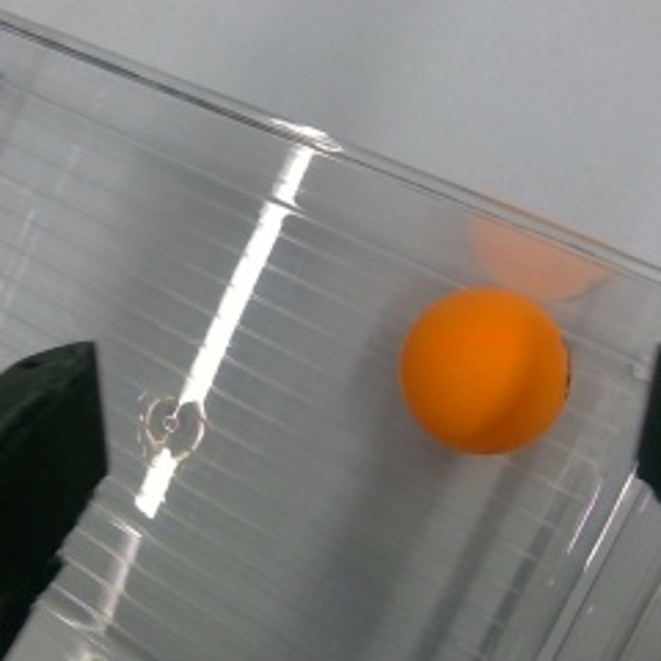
the orange ball at [486, 370] grasp width - 0.038 metres
the orange ball at [486, 370] depth estimate - 0.131 metres
